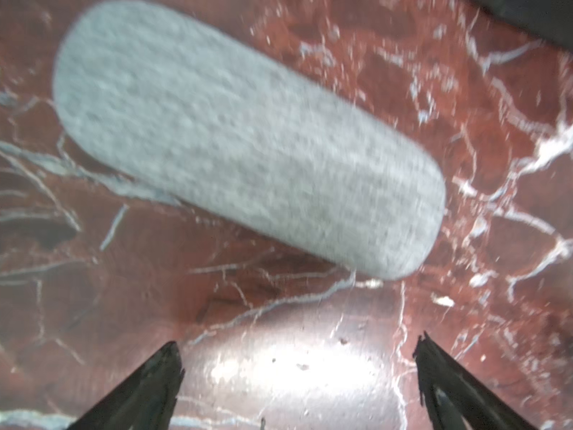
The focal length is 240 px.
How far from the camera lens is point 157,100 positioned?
0.09m

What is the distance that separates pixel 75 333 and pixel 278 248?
0.321 feet

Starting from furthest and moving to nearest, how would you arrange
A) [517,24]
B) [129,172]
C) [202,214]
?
[517,24] > [202,214] > [129,172]

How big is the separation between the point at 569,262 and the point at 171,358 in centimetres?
25.5

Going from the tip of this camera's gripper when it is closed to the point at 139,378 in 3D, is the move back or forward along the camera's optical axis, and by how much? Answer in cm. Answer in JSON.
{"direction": "back", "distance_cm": 2.0}

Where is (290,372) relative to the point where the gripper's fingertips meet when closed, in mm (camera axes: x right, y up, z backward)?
(-2, -29, -35)

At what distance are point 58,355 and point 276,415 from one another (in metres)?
0.11

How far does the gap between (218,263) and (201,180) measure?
0.165 ft

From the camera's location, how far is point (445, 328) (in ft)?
0.48

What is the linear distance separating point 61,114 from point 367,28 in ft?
0.48

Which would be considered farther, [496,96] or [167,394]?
[496,96]

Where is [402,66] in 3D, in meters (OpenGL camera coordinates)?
(0.069, 0.082, -0.138)

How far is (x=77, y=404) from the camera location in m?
0.11

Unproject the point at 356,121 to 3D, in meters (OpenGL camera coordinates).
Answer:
(0.029, 0.037, -0.099)

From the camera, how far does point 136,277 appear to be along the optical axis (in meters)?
0.12

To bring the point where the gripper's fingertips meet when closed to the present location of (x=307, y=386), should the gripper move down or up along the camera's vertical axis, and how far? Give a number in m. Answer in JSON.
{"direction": "down", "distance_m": 0.038}

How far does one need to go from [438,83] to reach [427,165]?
70 mm

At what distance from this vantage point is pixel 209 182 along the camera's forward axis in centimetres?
8.7

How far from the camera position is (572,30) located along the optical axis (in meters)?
0.14

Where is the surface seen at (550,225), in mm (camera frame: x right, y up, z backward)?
(185, -7, -159)

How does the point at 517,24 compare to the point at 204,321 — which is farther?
the point at 517,24

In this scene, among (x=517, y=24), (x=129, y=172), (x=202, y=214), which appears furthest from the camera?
(x=517, y=24)

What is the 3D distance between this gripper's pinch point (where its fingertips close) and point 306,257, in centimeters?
4.6

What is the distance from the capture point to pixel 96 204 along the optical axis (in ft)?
0.37

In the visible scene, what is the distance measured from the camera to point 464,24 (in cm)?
14.4

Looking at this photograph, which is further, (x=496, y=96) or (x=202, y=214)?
(x=496, y=96)

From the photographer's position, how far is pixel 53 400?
0.371 feet
